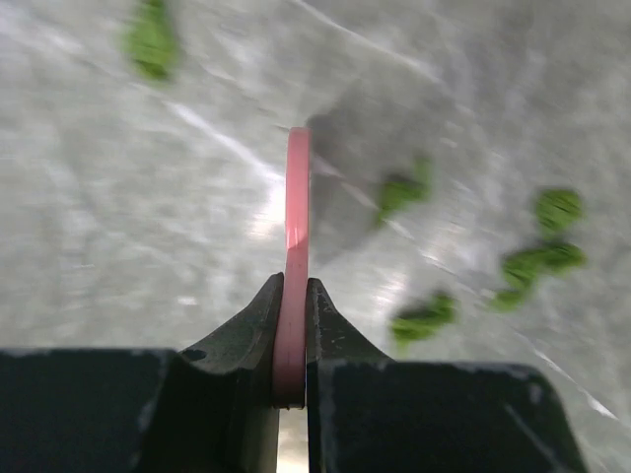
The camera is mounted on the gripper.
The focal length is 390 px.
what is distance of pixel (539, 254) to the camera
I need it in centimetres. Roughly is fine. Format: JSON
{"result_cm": 28}
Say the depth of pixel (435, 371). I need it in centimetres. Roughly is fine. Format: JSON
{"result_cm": 3}
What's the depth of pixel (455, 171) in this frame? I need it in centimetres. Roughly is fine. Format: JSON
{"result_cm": 27}
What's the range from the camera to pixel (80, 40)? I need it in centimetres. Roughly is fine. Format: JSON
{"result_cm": 29}
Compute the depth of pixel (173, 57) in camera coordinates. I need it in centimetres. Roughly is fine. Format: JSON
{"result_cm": 28}
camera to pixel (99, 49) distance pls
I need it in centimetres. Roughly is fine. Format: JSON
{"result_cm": 29}
